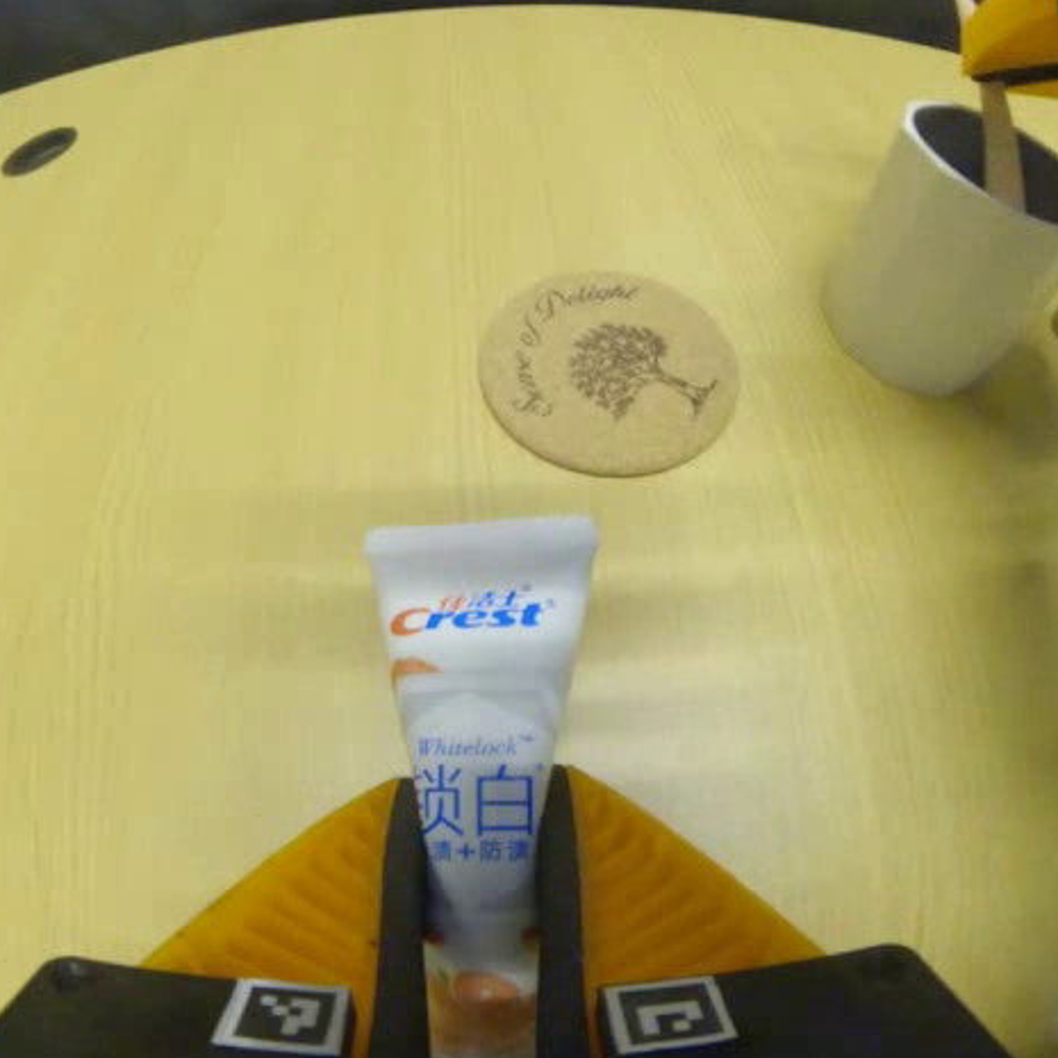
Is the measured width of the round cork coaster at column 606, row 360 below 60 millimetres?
No.
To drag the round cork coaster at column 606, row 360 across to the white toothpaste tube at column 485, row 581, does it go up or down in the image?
Down.
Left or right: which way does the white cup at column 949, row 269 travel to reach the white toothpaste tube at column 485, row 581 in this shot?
Left.
